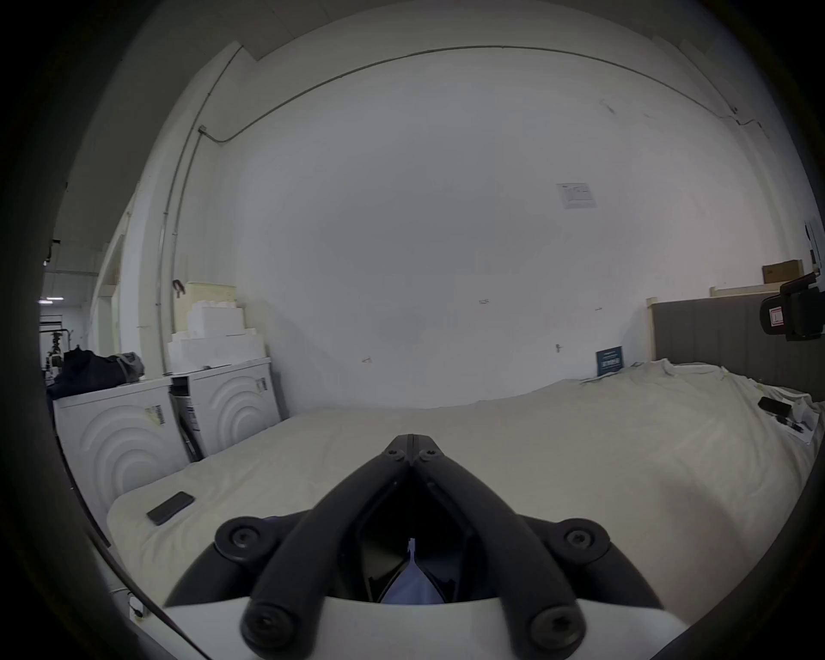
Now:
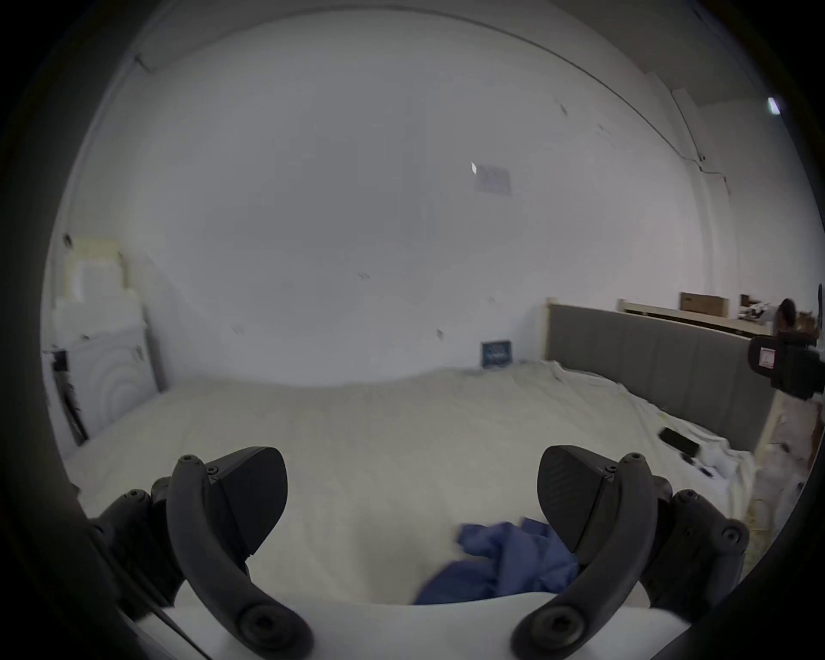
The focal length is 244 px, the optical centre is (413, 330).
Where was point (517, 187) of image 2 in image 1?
[598, 197]
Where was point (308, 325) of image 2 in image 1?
[436, 351]
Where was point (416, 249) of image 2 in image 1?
[525, 270]
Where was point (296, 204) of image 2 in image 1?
[410, 243]
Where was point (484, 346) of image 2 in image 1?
[598, 354]
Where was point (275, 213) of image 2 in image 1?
[391, 252]
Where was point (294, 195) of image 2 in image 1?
[406, 235]
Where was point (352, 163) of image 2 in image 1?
[452, 201]
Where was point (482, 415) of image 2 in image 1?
[610, 412]
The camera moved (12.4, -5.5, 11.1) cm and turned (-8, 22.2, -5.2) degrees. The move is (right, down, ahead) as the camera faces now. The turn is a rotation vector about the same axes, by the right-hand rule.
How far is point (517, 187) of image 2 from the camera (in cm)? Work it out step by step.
Same point in image 1: (598, 197)
Lens distortion: too large to triangulate
Depth by eye: about 112.5 cm
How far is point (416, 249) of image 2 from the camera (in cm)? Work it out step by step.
Same point in image 1: (525, 270)
Lens distortion: too large to triangulate
Depth by eye: about 109.0 cm
